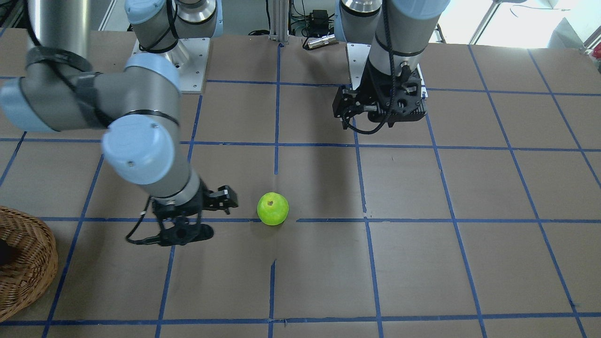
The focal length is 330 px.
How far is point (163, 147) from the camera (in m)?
0.394
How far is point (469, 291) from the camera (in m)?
0.786
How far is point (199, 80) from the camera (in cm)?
107.3
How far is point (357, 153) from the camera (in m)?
0.972
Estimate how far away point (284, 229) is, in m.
0.837
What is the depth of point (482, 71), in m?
1.169
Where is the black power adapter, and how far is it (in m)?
(320, 17), 2.218 m
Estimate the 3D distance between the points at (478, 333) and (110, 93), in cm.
86.5
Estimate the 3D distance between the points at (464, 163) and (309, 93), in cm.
52.6
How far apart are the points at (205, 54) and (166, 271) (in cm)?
73.3
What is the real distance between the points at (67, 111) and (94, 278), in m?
0.495
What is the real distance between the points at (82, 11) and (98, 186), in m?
0.523
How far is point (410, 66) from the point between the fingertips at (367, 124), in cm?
19.5
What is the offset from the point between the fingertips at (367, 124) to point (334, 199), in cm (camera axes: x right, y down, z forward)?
-4.2, 17.0, 23.4
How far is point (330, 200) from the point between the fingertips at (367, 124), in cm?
29.5
